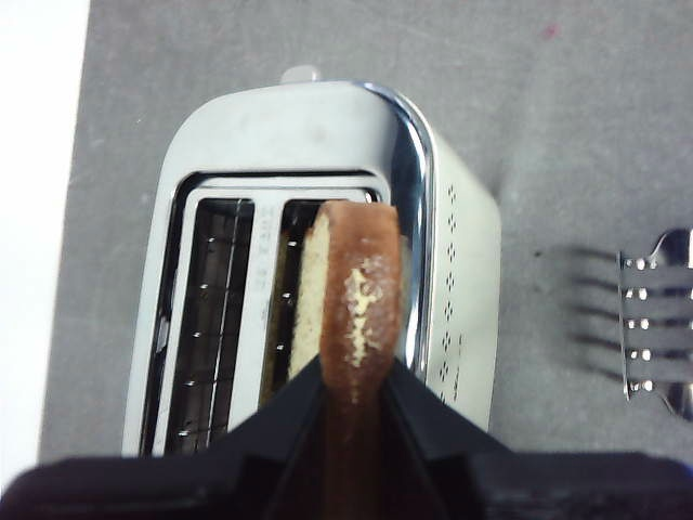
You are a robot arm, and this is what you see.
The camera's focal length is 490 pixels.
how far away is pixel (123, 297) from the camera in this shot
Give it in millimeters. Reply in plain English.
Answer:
The camera is 529 millimeters from pixel (123, 297).
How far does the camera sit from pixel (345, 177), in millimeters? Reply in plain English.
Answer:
Somewhere near 217 millimeters.
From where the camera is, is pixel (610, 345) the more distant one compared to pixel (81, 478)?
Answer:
Yes
